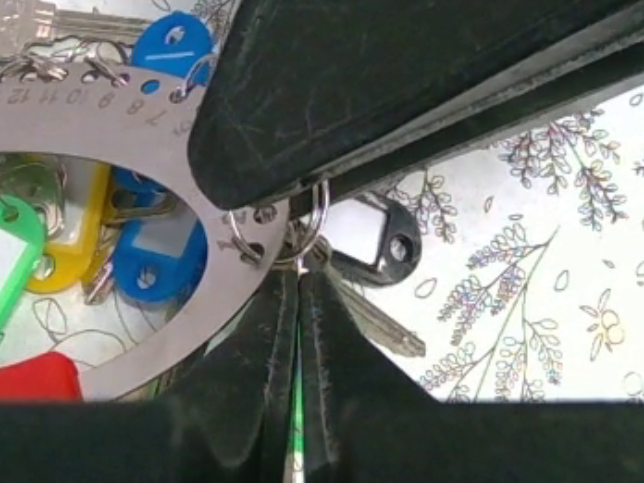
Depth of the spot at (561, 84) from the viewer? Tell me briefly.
135 mm.
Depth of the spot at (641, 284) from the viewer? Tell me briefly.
212 mm.
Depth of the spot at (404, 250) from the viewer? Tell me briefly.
204 mm.
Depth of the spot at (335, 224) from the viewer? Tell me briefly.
199 mm.
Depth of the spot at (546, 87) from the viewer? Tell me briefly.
135 mm.
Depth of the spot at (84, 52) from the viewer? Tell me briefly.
203 mm.
